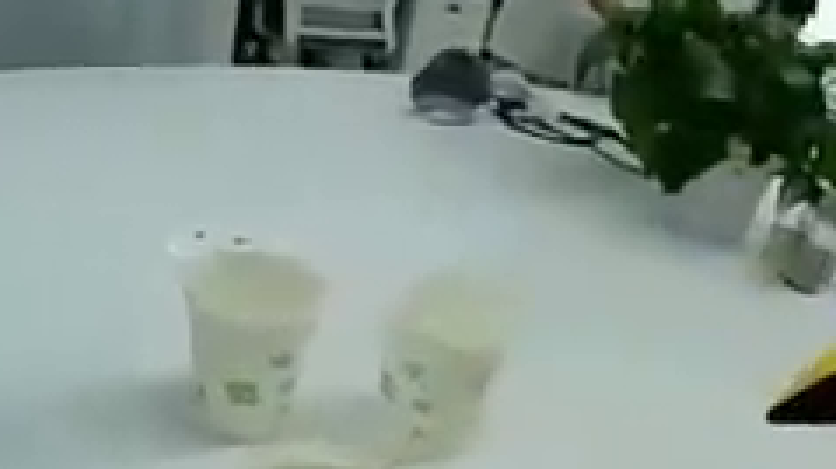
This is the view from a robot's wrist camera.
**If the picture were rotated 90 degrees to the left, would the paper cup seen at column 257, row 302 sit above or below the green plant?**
below

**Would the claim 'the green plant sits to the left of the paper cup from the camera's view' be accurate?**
no

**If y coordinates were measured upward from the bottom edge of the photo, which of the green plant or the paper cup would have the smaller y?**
the paper cup

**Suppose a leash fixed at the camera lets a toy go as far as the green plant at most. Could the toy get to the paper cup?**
yes

